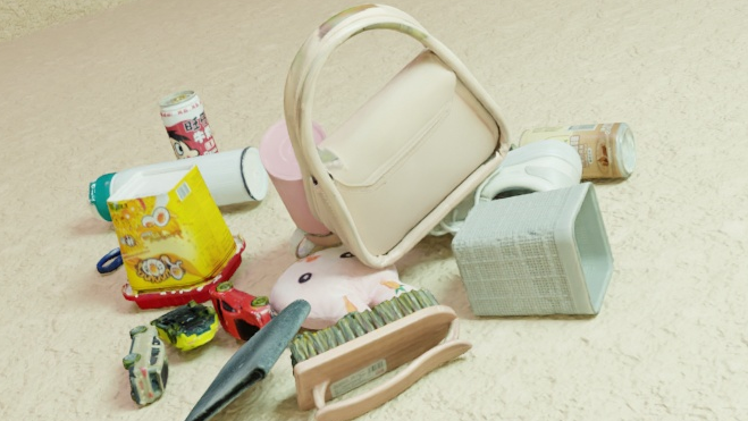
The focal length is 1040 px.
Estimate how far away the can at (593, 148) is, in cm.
111.1
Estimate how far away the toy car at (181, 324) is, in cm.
99.4
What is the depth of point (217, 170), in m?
1.252
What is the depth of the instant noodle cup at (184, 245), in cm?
109.4
